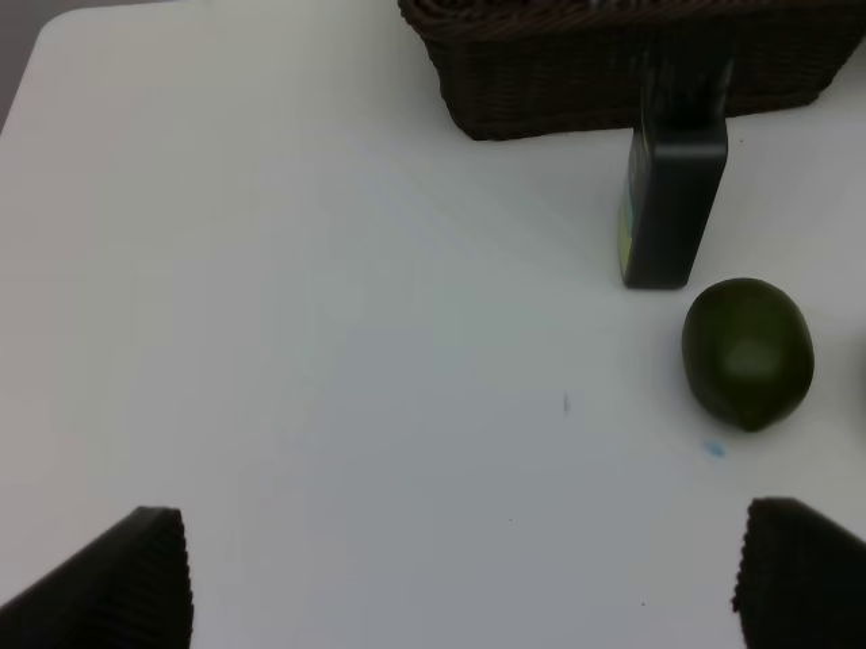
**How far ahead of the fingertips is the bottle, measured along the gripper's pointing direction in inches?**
Approx. 11.0 inches.

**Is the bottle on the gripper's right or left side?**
Going by the photo, right.

